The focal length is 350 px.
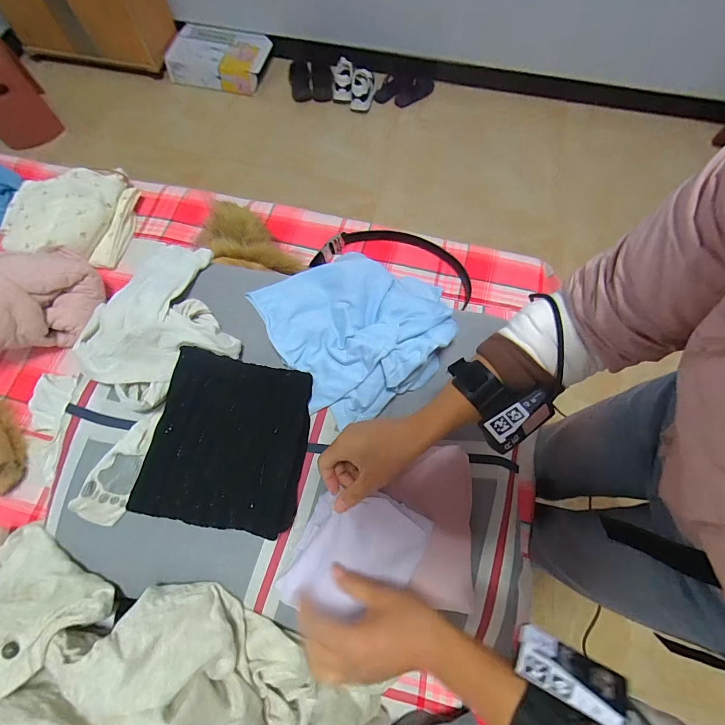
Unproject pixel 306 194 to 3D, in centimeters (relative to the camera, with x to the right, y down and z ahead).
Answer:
(-24.3, -73.1, 154.7)

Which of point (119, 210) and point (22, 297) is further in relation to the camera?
point (119, 210)

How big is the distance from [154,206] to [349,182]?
35.55 inches

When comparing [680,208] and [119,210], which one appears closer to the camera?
[680,208]

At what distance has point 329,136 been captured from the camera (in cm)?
152.4

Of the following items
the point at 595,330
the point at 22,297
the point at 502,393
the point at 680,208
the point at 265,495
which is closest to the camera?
the point at 680,208

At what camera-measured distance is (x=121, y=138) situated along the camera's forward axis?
1.463 m

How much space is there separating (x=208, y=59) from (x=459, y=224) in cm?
122.5

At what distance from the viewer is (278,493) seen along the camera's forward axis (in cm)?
39.5

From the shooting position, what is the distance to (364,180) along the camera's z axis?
60.58 inches

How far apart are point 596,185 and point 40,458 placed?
208.1cm

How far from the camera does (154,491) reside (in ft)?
1.271

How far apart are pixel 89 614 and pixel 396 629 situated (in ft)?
1.187

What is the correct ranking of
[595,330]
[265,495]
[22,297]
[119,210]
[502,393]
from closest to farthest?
[595,330], [502,393], [265,495], [22,297], [119,210]

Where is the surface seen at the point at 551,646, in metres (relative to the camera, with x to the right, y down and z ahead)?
(0.137, 0.206, 0.257)

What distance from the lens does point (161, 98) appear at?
142.2 cm

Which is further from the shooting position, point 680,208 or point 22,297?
point 22,297

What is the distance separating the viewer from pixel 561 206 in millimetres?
1548

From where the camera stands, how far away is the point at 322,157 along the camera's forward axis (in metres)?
1.533

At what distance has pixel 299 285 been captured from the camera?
1.658ft

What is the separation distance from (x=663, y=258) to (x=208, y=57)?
6.103 ft

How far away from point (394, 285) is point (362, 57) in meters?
1.417

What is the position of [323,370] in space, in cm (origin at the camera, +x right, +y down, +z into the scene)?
(-5.1, 1.1, 46.7)
